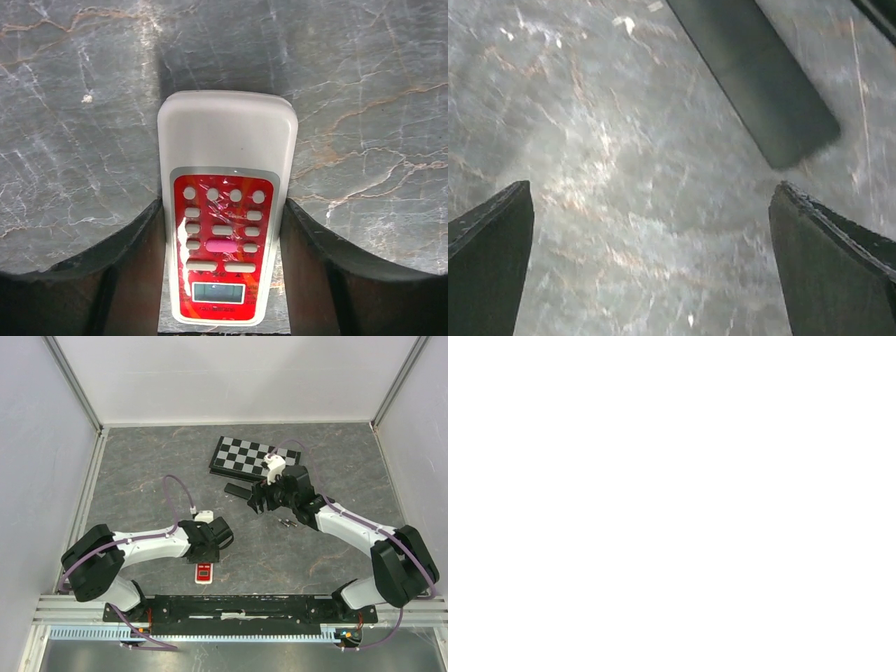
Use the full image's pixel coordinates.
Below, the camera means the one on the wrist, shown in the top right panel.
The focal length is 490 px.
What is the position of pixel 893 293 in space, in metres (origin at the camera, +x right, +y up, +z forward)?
(0.033, -0.019, 0.075)

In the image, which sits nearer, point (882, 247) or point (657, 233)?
point (882, 247)

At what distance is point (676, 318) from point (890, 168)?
0.425 feet

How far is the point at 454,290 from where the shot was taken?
90 mm

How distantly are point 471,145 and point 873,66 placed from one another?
0.223 metres

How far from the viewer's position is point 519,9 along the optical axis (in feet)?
0.910

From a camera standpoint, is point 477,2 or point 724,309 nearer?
point 724,309

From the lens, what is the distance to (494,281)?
112 mm

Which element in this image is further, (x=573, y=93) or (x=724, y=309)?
(x=573, y=93)

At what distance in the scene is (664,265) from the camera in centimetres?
25.5

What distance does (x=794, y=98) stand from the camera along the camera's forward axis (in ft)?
0.775

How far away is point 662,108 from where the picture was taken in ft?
0.850

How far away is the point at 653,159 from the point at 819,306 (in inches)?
6.33

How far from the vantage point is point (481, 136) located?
10.92 inches

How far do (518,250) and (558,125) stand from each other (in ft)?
0.483

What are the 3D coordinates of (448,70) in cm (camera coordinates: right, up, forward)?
(-13.4, 5.9, 28.4)

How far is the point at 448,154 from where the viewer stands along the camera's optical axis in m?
0.281
